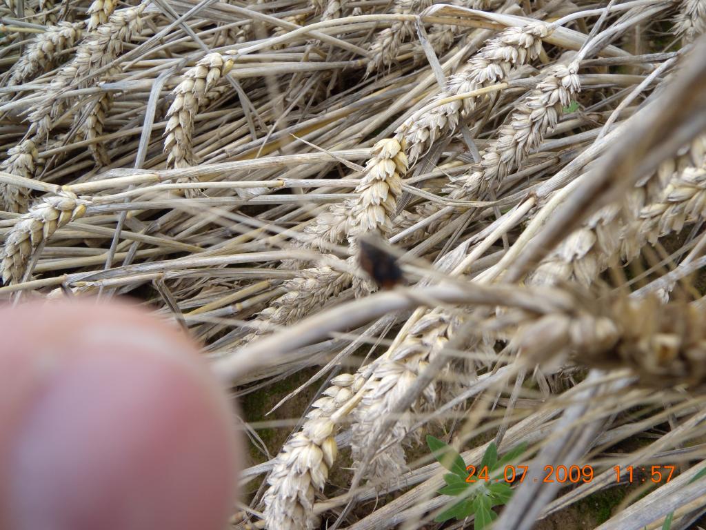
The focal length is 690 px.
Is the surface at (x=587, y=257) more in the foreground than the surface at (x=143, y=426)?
No.

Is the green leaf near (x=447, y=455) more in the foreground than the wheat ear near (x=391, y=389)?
No.

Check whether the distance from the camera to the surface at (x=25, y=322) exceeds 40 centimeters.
No.

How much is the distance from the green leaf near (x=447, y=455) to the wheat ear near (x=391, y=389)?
6.4 centimeters.

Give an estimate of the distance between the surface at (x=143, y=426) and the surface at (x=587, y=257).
16.9 centimeters.

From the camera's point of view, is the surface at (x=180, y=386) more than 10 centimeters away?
Yes.

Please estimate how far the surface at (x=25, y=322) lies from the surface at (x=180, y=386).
4.4 centimeters.

